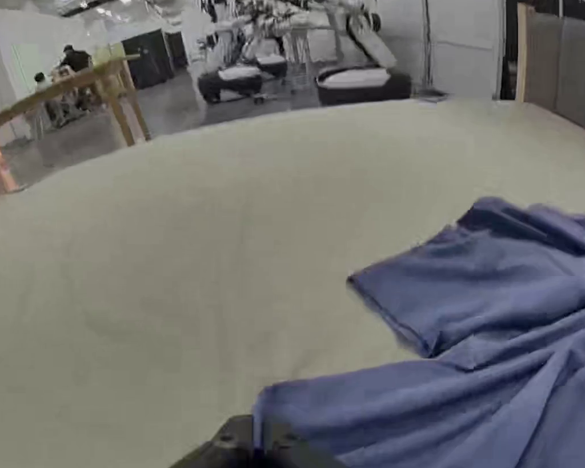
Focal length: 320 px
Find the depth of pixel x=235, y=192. about 18.8 in
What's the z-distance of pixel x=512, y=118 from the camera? about 30.5 in
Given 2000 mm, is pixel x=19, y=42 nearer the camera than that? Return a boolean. false
